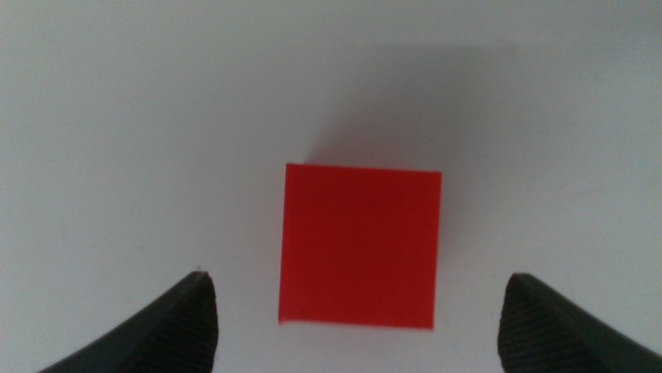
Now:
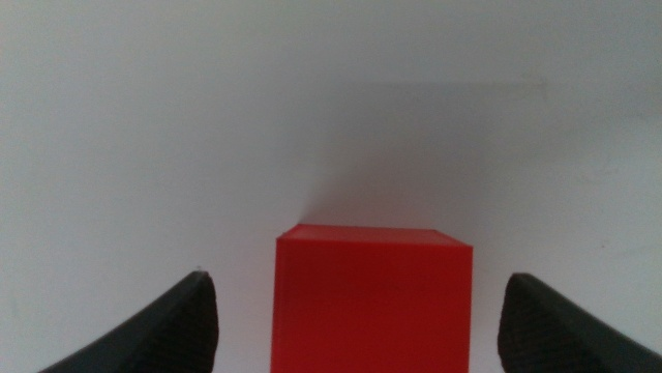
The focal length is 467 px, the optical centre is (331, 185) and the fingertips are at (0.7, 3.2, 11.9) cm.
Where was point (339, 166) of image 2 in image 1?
[338, 116]
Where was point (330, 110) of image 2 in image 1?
[331, 68]
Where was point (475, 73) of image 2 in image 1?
[455, 37]
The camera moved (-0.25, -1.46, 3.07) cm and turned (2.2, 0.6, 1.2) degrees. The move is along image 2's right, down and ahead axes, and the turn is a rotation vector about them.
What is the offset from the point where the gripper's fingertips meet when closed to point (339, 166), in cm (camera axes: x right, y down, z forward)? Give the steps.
Same point in image 1: (338, 116)
Lens distortion: small
With the camera's turn undone = (338, 116) rotated by (-2.2, -0.6, -1.2) degrees = (332, 134)
Disparity in y = 134 - 166 = -32 px
Pixels from centre = 134 - 185 = -51 px
Depth = (focal length * move down - pixels from centre * move ahead) / disparity = (467 * (-1.46) - (-51) * 3.07) / (-32) = (-681.82 - (-156.57)) / (-32) = -525.25 / (-32) = 16.4 cm
Right of the camera = (x - centre x) * depth / focal length = (339 - 331) * 16.4 / 467 = 0.3 cm
Down from the camera = (y - centre y) * depth / focal length = (166 - 185) * 16.4 / 467 = -0.7 cm
From the fingertips = (right, down, depth) - fingertips = (0.3, -0.7, 16.4) - (0.7, 3.2, 11.9) = (-0.4, -3.9, 4.5) cm
Between the fingers? no
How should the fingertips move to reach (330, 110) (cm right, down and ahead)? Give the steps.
Same point in image 1: (331, 68)
Lens distortion: small
With the camera's turn undone = (331, 68) rotated by (-2.2, -0.6, -1.2) degrees = (324, 87)
Disparity in y = 87 - 110 = -23 px
Pixels from centre = 87 - 185 = -98 px
Depth = (focal length * move down - pixels from centre * move ahead) / disparity = (467 * (-1.46) - (-98) * 3.07) / (-23) = (-681.82 - (-300.86)) / (-23) = -380.96 / (-23) = 16.6 cm
Right of the camera = (x - centre x) * depth / focal length = (330 - 331) * 16.6 / 467 = 0.0 cm
Down from the camera = (y - centre y) * depth / focal length = (110 - 185) * 16.6 / 467 = -2.7 cm
From the fingertips = (right, down, depth) - fingertips = (0.0, -2.7, 16.6) - (0.7, 3.2, 11.9) = (-0.7, -5.9, 4.7) cm
Between the fingers? no
